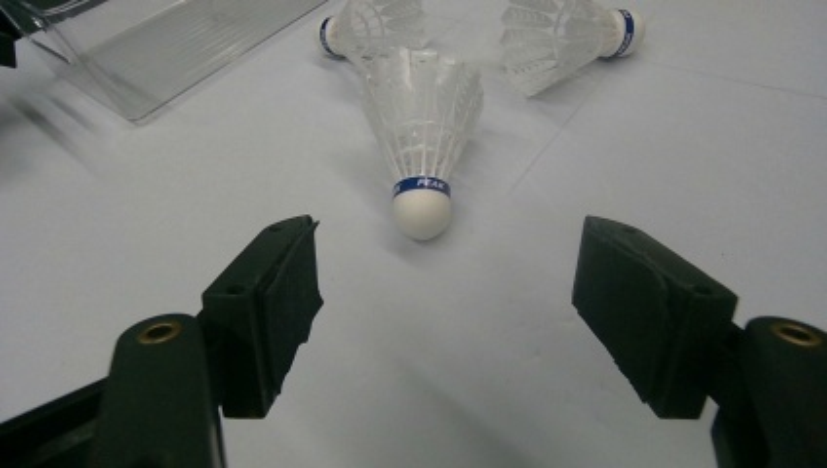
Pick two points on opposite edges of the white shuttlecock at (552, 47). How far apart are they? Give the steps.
Real size ≈ 7.7 cm
Edge pixels: (504, 47), (636, 47)
Size in pixels = 636 - 504 = 132 px
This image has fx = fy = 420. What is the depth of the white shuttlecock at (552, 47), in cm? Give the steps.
Depth = focal length × real size / size in pixels = 420 × 7.7 / 132 = 24.5 cm
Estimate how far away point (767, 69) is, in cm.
23.6
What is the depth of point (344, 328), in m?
0.173
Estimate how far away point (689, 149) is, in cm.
20.7
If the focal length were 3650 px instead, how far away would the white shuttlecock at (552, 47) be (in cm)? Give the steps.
Depth = focal length × real size / size in pixels = 3650 × 7.7 / 132 = 212.9 cm
